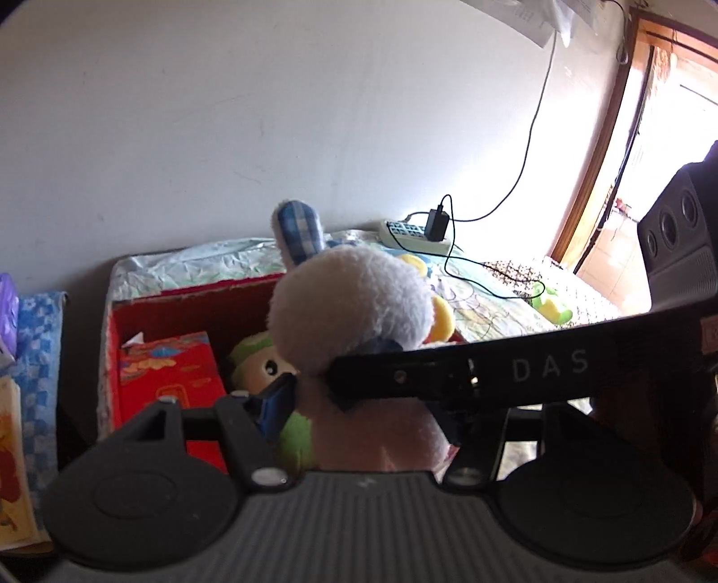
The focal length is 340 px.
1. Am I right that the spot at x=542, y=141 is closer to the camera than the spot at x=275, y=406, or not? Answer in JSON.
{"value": false}
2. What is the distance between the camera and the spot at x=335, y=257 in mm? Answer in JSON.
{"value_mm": 144}
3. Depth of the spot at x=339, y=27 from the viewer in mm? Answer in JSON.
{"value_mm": 463}
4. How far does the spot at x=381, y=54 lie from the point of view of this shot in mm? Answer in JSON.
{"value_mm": 537}
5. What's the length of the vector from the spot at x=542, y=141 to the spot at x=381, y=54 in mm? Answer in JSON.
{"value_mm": 730}
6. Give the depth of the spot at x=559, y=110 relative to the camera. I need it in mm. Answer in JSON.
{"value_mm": 921}
